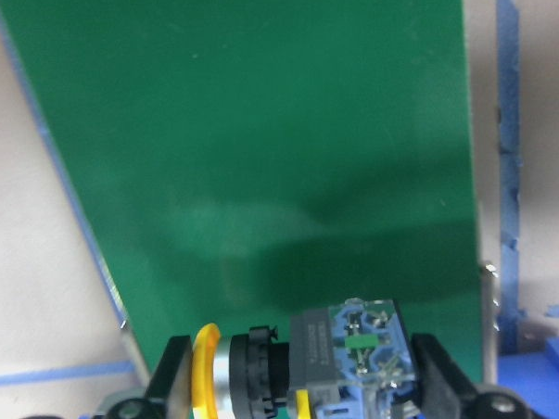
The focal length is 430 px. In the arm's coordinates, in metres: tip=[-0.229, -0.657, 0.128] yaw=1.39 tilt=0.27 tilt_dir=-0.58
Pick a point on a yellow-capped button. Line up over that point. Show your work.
Yellow-capped button: pixel (336, 345)
Where the gripper would land: (298, 352)
Error right in the image ≈ 0.013 m
Error up in the image ≈ 0.015 m
Image right, in the arm's axes = (cos(yaw), sin(yaw)) = (cos(1.39), sin(1.39)) = (0.180, 0.984)
Image up, in the arm's axes = (-sin(yaw), cos(yaw)) = (-0.984, 0.180)
Move = error right × image right + error up × image up = 0.013 × (0.180, 0.984) + 0.015 × (-0.984, 0.180) = (-0.012, 0.015) m
Goal = tip + move = (-0.229, -0.657) + (-0.012, 0.015) = (-0.241, -0.642) m
Length of the move = √((-0.012)² + 0.015²) = 0.019 m
Lined up before the move (within 0.02 m)? 0.019 < 0.02, so yes
